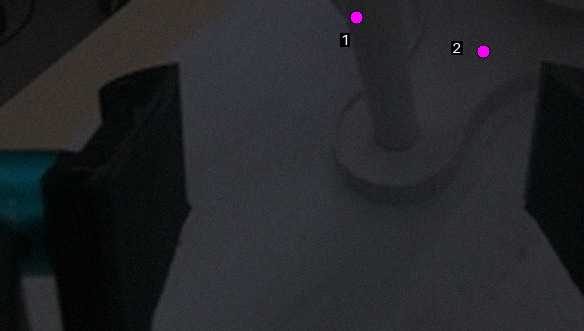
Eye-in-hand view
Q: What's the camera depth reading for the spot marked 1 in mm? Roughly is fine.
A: 230 mm
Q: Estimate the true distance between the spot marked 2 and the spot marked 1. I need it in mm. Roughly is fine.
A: 101 mm
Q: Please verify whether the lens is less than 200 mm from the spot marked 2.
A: Nope
